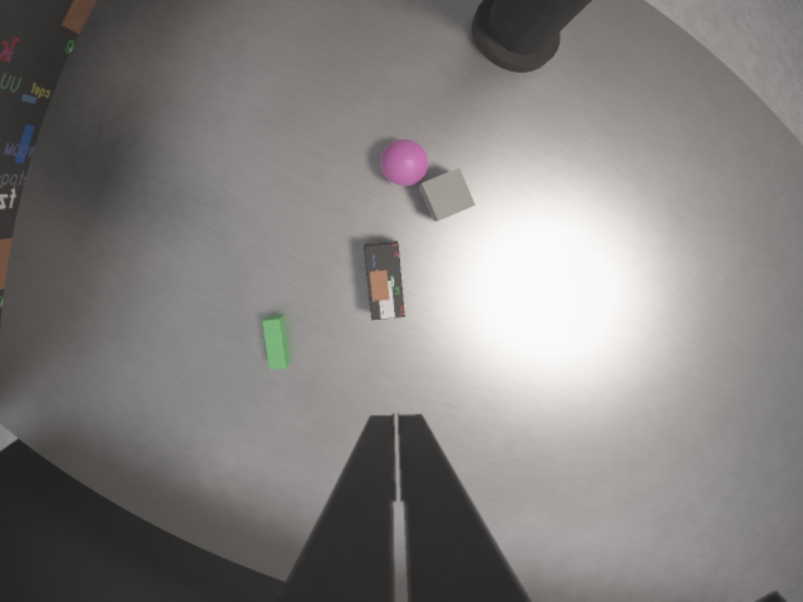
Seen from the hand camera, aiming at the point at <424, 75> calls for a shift up.
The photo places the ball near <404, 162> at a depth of 345 mm.
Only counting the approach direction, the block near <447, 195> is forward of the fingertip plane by 250 mm.
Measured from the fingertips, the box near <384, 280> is 257 mm away.
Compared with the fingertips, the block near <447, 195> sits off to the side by 47 mm right.
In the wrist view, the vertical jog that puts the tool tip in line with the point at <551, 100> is 197 mm up.
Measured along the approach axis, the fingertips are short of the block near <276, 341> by 267 mm.
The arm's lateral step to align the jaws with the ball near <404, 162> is 10 mm right.
